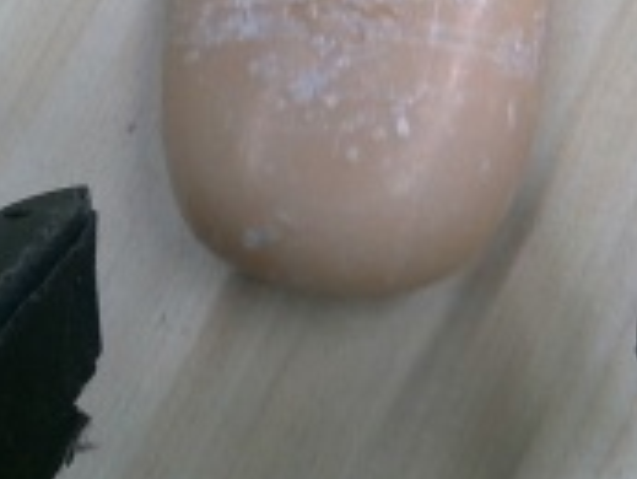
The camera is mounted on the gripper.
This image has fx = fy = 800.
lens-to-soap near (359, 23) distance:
0.11 m
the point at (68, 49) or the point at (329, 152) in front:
The point at (329, 152)
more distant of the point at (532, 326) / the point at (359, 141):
The point at (532, 326)
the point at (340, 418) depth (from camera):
0.13 m
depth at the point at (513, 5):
0.11 m
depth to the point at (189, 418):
0.13 m
